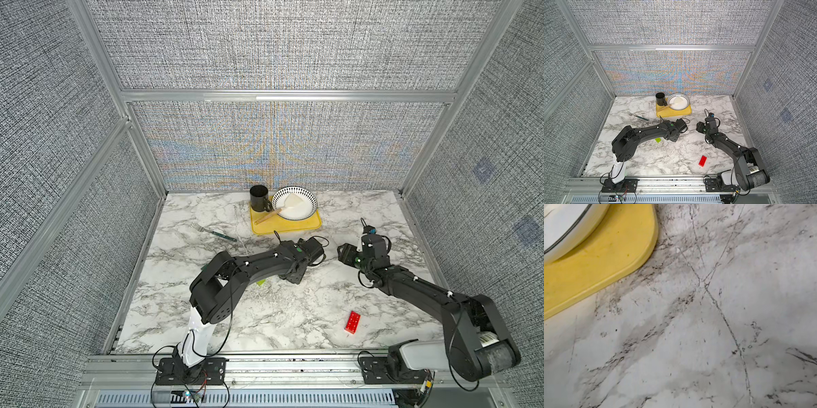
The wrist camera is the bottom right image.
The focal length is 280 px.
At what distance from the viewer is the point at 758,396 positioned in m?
0.171

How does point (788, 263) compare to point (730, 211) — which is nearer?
point (788, 263)

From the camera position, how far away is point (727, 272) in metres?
0.217

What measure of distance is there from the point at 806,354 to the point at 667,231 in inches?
6.35

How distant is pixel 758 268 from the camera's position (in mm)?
205

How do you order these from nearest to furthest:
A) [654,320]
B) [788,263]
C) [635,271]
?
[788,263], [654,320], [635,271]

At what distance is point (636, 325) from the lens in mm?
242

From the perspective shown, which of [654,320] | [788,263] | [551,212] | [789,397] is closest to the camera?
[789,397]

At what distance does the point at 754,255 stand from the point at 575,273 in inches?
7.41

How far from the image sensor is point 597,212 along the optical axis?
0.874ft

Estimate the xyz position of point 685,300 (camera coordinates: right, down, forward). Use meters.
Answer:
(0.005, -0.003, 0.226)

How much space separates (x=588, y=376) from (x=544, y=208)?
0.676 ft

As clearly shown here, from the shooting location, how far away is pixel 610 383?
0.763 feet

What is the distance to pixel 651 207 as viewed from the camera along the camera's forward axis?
0.865 ft

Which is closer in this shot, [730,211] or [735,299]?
[735,299]

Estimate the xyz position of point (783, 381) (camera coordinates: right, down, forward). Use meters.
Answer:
(0.065, 0.044, 0.167)

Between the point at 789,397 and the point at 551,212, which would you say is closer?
the point at 789,397

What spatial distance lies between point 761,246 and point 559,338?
0.206 metres

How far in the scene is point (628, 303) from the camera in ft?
0.841

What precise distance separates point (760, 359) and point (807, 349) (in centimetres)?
3.0

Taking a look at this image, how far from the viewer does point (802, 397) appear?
0.517 feet

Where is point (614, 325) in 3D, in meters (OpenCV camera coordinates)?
(-0.057, 0.017, 0.254)

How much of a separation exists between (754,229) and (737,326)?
0.248ft
